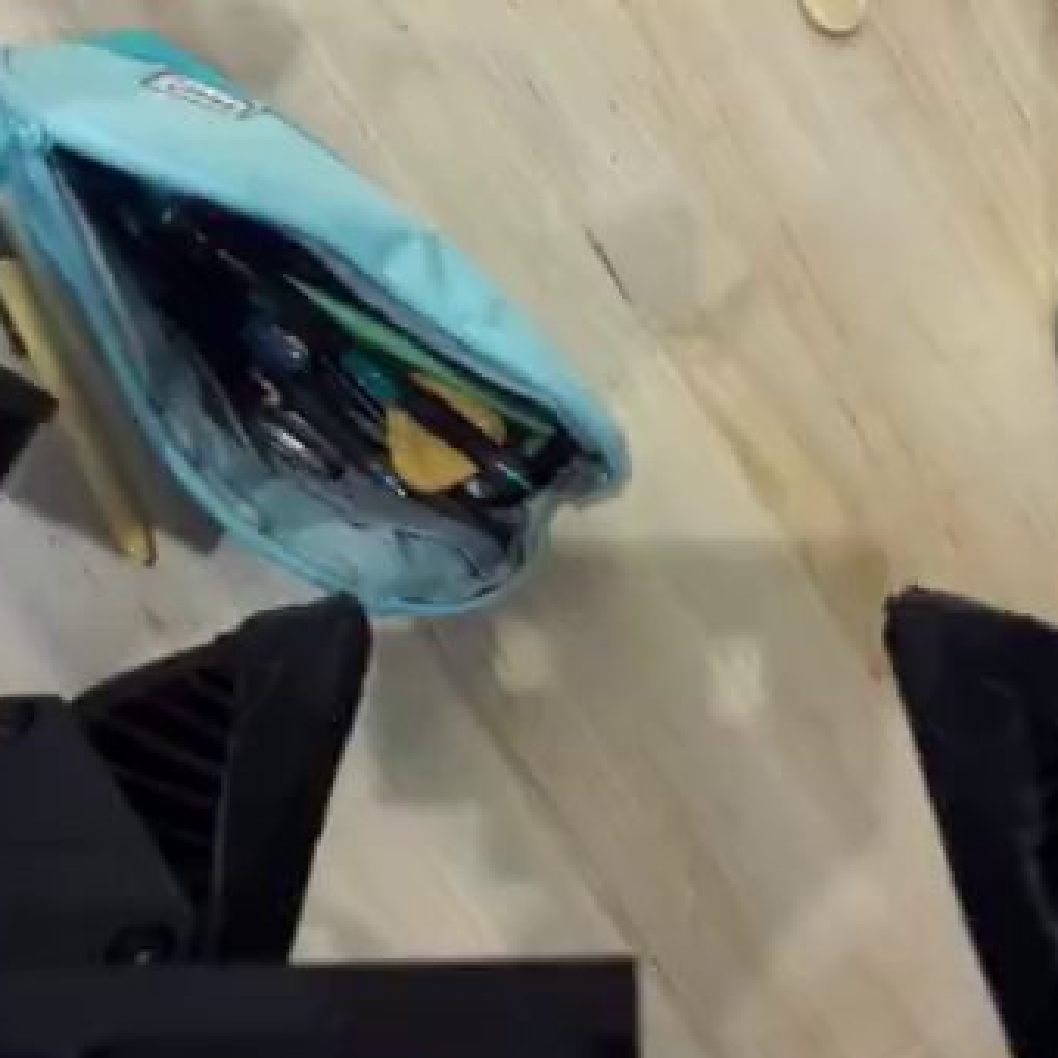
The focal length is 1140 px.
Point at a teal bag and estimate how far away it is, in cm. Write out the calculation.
Pixel: (119, 104)
Opposite edges: (145, 434), (380, 193)
Apparent span = √((380 - 145)² + (434 - 193)²) = 337 px
Physical span ≈ 9.8 cm
Depth = focal length · physical span / apparent span = 1140 · 9.8 / 337 = 33.2 cm
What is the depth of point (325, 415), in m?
0.387
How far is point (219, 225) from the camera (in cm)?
36.4
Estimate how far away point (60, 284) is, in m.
0.403
